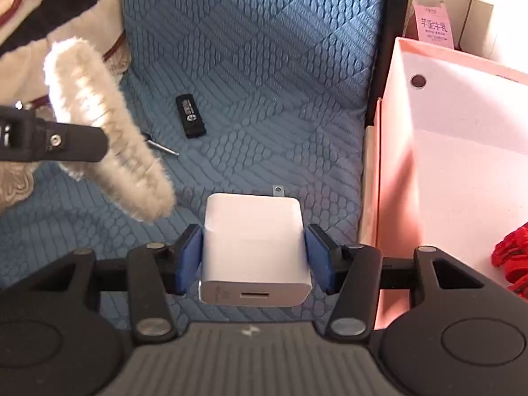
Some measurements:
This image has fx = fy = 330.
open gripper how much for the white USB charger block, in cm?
3.9 centimeters

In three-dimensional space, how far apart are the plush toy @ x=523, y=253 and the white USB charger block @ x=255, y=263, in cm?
24.8 centimeters

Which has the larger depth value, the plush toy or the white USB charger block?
the plush toy

